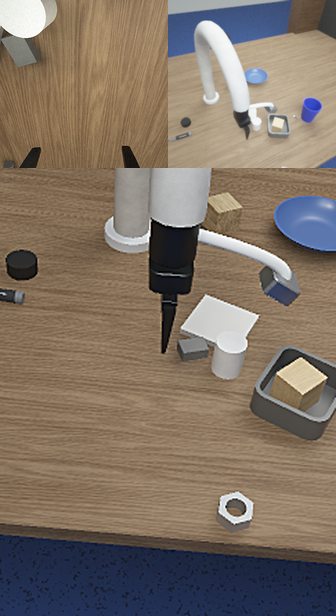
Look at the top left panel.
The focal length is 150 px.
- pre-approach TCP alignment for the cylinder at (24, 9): 1.9 inches left, 4.1 inches up.
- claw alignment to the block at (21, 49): 3.0 inches left, 2.2 inches up.
